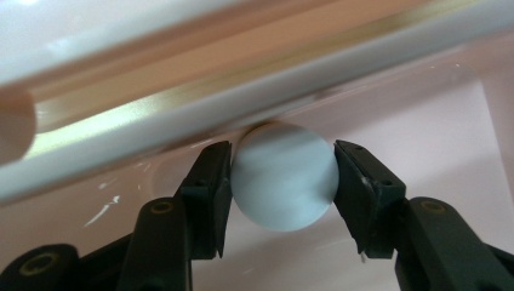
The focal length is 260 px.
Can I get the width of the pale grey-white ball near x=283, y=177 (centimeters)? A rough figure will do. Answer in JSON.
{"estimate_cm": 4}
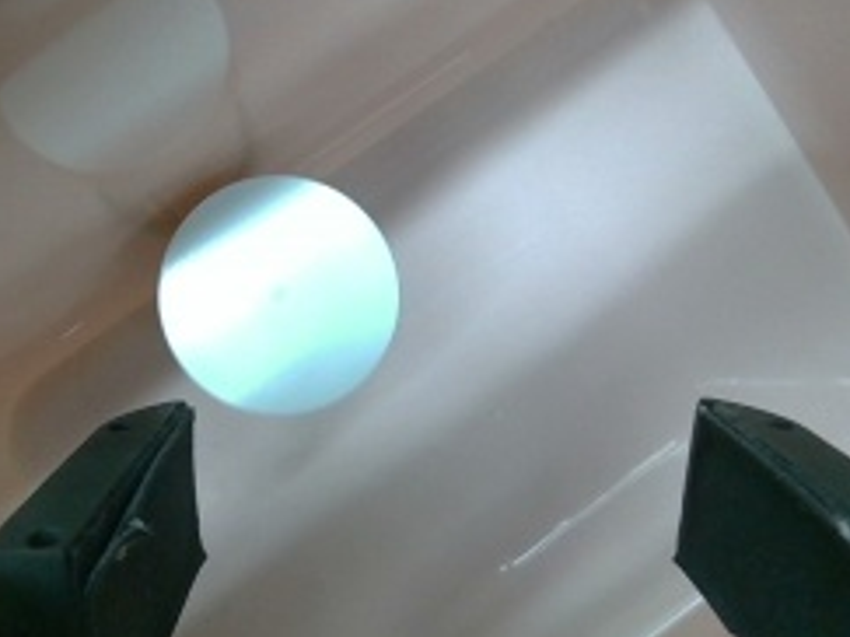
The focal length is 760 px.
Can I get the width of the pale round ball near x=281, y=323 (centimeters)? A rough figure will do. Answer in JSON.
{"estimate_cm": 4}
